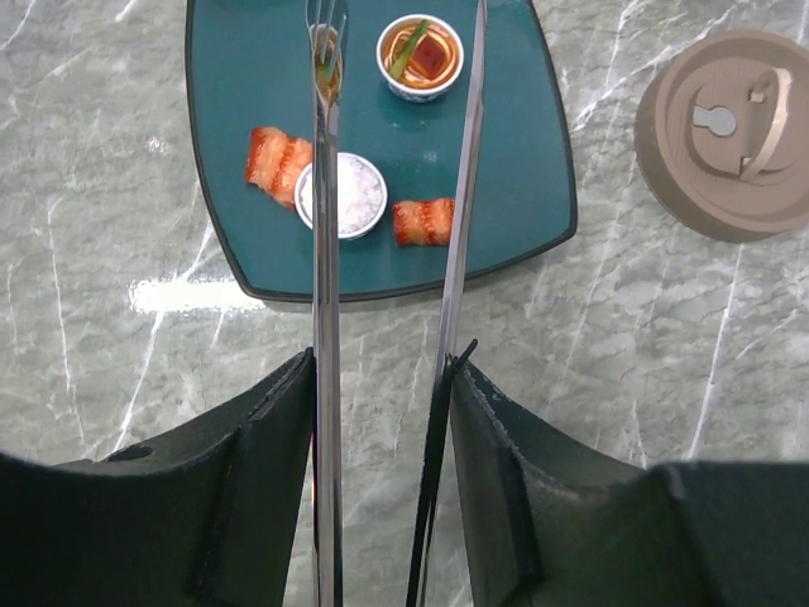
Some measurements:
left or right to line up w/ the teal plate at (531, 190)? Answer in a sentence. -> Relative to my fingers, the teal plate at (531, 190) is on my right.
From where this photo was taken, how far away is the teal plate at (531, 190)? Answer in a sentence. -> In camera coordinates, the teal plate at (531, 190) has a depth of 25.2 cm.
